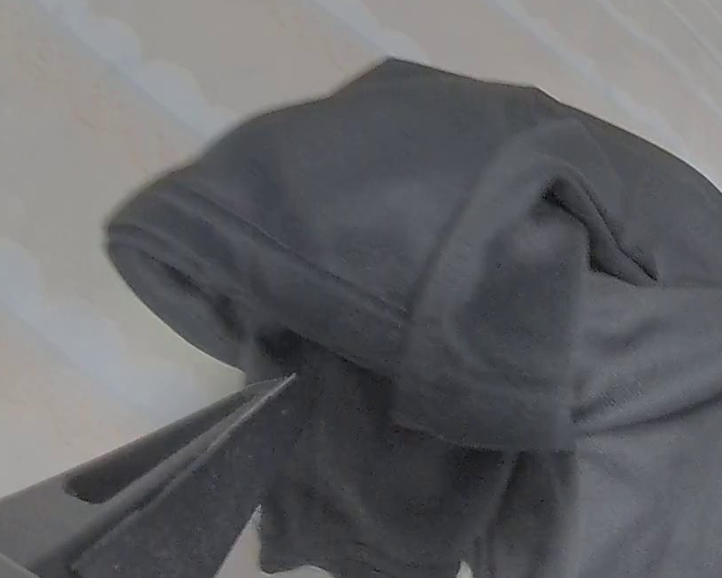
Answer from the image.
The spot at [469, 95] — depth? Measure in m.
0.162
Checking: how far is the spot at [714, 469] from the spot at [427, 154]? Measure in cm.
19.6
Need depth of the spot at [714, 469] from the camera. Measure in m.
0.174
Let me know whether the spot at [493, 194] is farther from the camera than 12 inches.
No.
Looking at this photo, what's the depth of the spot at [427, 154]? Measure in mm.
147
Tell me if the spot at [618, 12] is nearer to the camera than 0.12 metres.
No.
